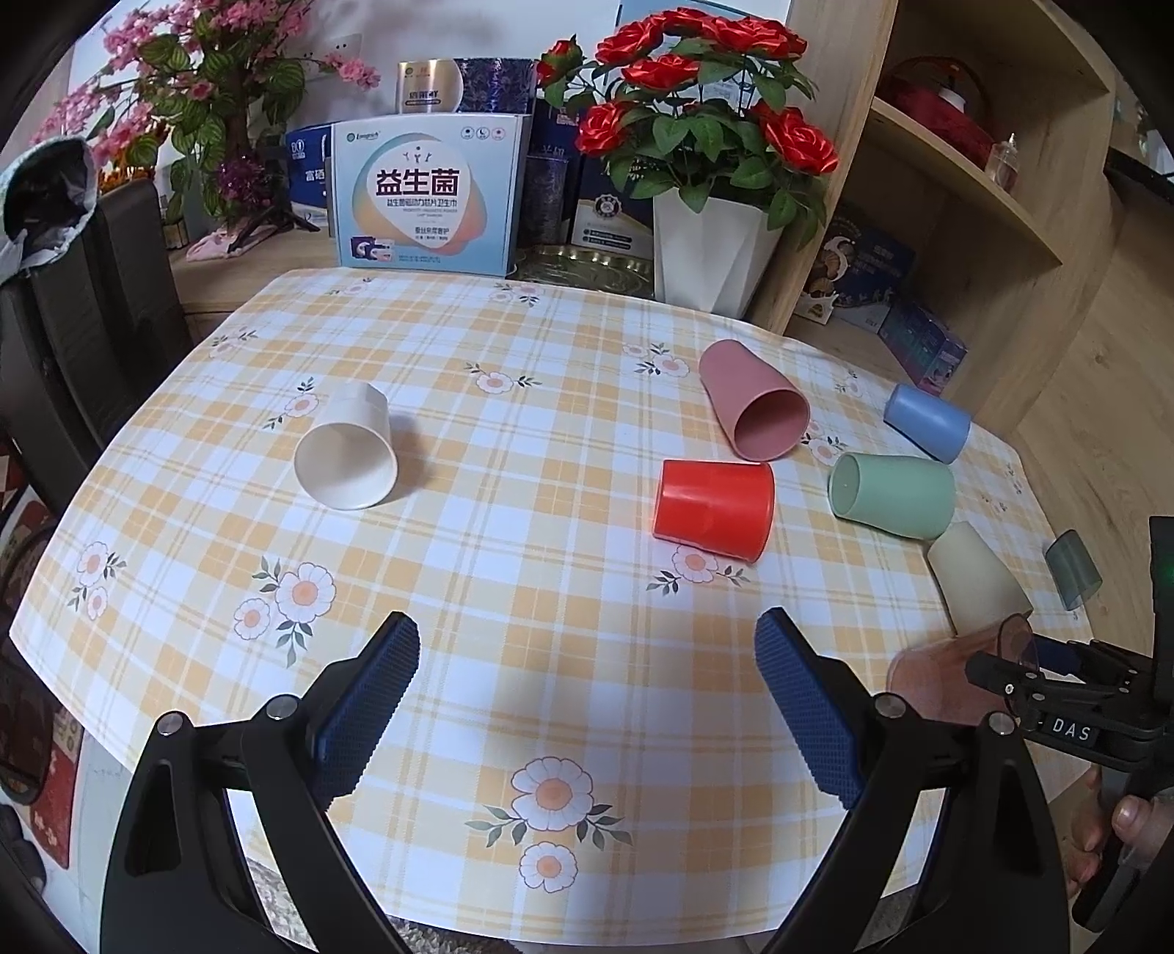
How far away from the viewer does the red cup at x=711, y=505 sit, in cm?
25.1 centimetres
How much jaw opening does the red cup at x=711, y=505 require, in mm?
69 millimetres
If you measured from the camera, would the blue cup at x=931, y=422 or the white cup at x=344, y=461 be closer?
the white cup
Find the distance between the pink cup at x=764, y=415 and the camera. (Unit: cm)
37.5 centimetres
